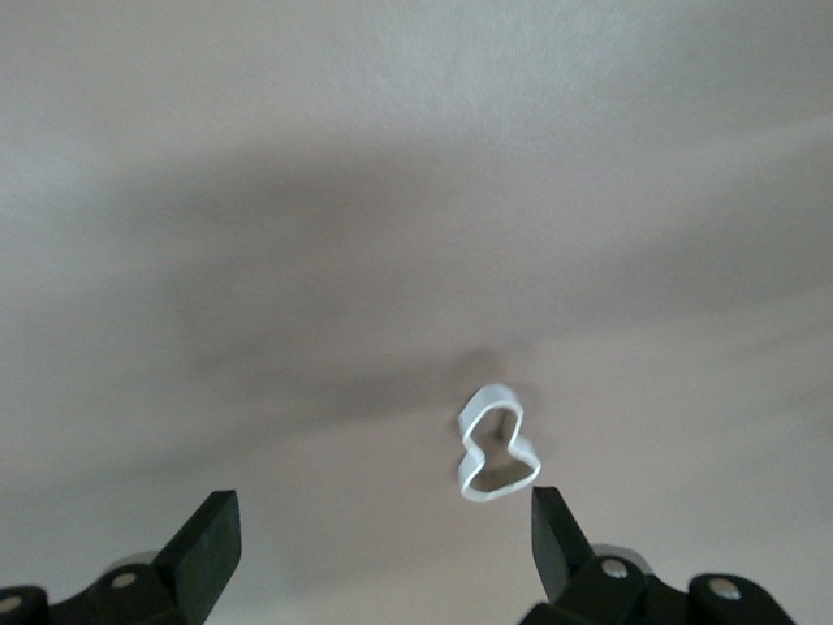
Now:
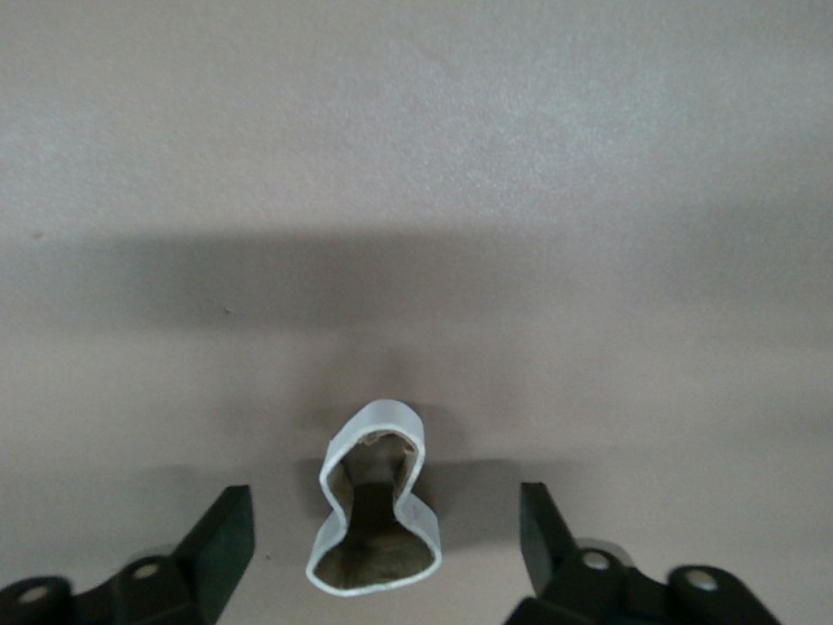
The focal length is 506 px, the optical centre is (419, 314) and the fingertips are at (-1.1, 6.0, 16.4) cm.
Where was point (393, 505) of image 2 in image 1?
[509, 446]
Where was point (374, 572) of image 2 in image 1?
[501, 482]
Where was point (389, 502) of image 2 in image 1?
[502, 443]
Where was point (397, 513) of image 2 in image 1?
[509, 450]
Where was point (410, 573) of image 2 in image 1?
[525, 480]
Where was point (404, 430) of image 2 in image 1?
[508, 404]
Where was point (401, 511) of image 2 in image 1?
[512, 448]
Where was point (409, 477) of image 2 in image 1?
[517, 429]
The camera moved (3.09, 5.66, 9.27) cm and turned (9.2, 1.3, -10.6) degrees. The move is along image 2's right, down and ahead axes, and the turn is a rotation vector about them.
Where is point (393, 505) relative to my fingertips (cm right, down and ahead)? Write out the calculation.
Match in image 1: (509, 446)
Lens distortion: small
With the camera's turn undone = (509, 446) rotated by (-9.2, -1.3, 10.6) degrees = (467, 551)
Disparity in x = 467 - 393 = 74 px
Pixels from centre = 467 - 419 = 48 px
Depth = (focal length · move right - pixels from centre · move ahead) / disparity = (506 · 3.09 - 48 · 9.27) / 74 = (1563.54 - 444.96) / 74 = 1118.58 / 74 = 15.1 cm
Right of the camera = (x - centre x) · depth / focal length = (393 - 419) · 15.1 / 506 = -0.8 cm
Down from the camera = (y - centre y) · depth / focal length = (505 - 314) · 15.1 / 506 = 5.7 cm
Offset = (right, down, depth) - fingertips = (-0.8, 5.7, 15.1) - (-1.1, 6.0, 16.4) = (0.3, -0.3, -1.3) cm
If I closed now, would that point be between the fingertips? yes
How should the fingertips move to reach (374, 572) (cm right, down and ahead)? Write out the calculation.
Match in image 1: (501, 482)
Lens distortion: small
With the camera's turn undone = (501, 482) rotated by (-9.2, -1.3, 10.6) degrees = (452, 590)
Disparity in x = 452 - 374 = 78 px
Pixels from centre = 452 - 419 = 33 px
Depth = (focal length · move right - pixels from centre · move ahead) / disparity = (506 · 3.09 - 33 · 9.27) / 78 = (1563.54 - 305.91) / 78 = 1257.63 / 78 = 16.1 cm
Right of the camera = (x - centre x) · depth / focal length = (374 - 419) · 16.1 / 506 = -1.4 cm
Down from the camera = (y - centre y) · depth / focal length = (572 - 314) · 16.1 / 506 = 8.2 cm
Offset = (right, down, depth) - fingertips = (-1.4, 8.2, 16.1) - (-1.1, 6.0, 16.4) = (-0.3, 2.2, -0.3) cm
If I closed now, would that point be between the fingertips? no
